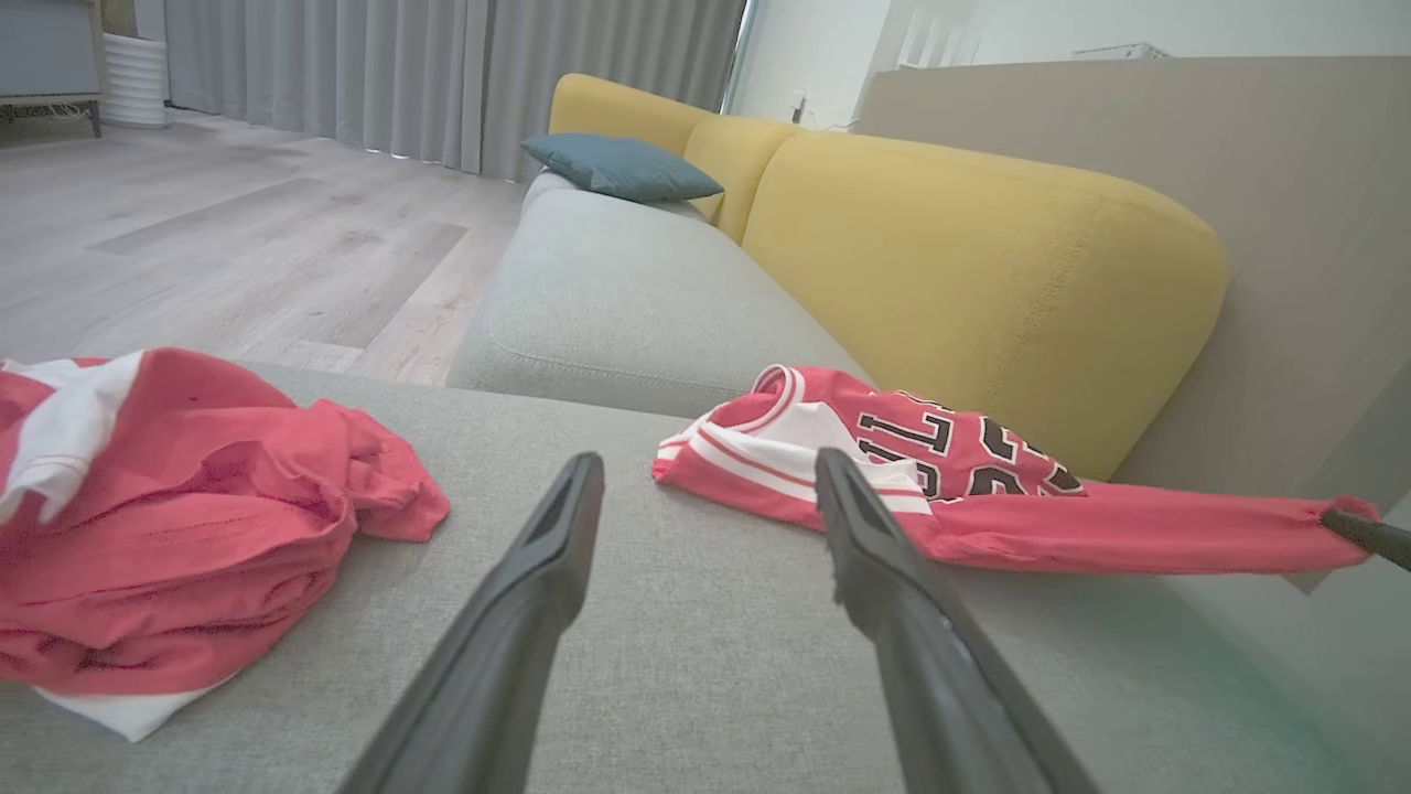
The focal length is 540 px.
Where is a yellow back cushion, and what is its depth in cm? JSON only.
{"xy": [1011, 279], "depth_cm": 63.2}
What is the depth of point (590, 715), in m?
0.207
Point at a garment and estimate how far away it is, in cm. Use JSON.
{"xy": [992, 508], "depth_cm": 32.8}
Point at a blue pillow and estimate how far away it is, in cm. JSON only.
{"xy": [614, 167], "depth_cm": 152.6}
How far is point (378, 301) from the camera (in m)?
1.348
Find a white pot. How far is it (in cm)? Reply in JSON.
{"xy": [135, 97], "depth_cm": 213.6}
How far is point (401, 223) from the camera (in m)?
1.984
